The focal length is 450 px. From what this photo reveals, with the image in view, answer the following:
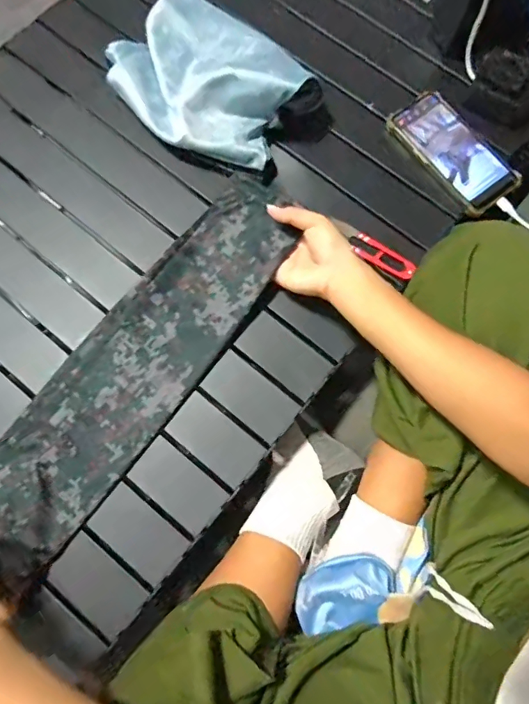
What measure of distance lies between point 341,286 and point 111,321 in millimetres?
247

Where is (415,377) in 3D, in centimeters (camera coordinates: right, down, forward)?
(13.7, 2.3, 41.0)

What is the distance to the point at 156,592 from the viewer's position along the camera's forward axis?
0.42 meters

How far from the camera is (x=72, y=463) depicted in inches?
17.92

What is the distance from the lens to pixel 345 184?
1.833 feet

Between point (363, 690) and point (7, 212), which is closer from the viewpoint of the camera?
point (363, 690)

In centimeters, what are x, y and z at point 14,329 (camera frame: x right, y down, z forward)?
(-27.0, -2.4, 49.4)

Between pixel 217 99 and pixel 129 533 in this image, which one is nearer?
pixel 129 533

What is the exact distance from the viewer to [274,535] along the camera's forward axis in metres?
0.47

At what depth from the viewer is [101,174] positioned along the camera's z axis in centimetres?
55.5

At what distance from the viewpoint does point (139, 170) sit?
55.8 centimetres

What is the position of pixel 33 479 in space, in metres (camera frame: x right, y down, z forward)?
(-0.228, 0.126, 0.445)

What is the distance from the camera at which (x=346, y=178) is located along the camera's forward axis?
1.839 ft

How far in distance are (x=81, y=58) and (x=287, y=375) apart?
0.49 meters

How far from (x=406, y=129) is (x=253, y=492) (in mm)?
470

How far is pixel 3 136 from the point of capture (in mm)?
556

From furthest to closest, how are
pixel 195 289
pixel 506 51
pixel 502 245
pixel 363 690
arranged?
pixel 506 51, pixel 195 289, pixel 502 245, pixel 363 690

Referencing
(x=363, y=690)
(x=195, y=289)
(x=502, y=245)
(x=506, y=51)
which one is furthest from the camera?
(x=506, y=51)

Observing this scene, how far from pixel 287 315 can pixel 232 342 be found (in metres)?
0.07

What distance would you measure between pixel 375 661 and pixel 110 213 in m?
0.54

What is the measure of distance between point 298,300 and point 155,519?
277mm

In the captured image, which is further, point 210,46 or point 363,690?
point 210,46

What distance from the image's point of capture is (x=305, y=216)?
0.46 m
